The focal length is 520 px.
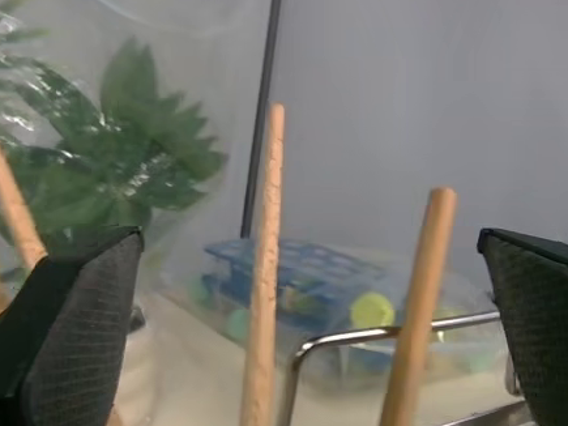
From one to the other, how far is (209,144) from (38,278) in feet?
0.777

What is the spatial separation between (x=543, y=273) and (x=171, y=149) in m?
0.223

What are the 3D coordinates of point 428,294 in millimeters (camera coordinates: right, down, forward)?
(35, 20, 125)

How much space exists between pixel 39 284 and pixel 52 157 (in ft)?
0.620

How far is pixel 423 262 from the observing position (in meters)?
0.128

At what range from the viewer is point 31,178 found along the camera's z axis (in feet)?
0.784

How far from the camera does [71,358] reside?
6.7cm

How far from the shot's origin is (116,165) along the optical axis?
10.05 inches

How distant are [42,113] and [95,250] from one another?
0.178m

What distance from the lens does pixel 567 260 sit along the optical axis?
77 millimetres

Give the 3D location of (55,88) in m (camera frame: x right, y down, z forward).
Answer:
(-0.102, -0.056, 0.225)

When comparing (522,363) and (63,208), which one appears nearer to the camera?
(522,363)

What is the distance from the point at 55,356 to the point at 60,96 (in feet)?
0.635

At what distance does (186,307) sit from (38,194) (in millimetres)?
367

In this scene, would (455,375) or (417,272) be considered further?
(455,375)

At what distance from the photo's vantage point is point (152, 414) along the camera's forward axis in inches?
15.25

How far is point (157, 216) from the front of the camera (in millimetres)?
285

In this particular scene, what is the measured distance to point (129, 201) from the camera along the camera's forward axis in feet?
0.883

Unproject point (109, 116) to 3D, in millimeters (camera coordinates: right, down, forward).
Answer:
(-84, -46, 244)

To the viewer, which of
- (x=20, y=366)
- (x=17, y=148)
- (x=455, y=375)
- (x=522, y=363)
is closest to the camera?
(x=20, y=366)

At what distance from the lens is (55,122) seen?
23.3 cm

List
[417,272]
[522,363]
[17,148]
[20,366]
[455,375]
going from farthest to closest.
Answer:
1. [455,375]
2. [17,148]
3. [417,272]
4. [522,363]
5. [20,366]

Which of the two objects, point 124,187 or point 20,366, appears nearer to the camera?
point 20,366
